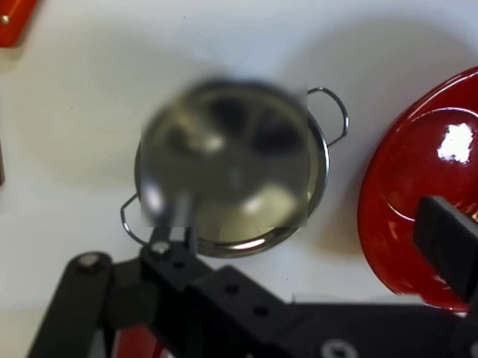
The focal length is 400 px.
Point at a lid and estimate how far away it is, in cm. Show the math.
Location: (233, 159)
Endpoints: (135, 168), (327, 168)
Apparent span = 327 - 135 = 192 px
True span: about 10.1 cm
Depth = focal length * true span / apparent span = 400 * 10.1 / 192 = 21.0 cm
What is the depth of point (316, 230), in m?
0.297
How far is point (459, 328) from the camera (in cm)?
7.9
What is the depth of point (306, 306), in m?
0.089
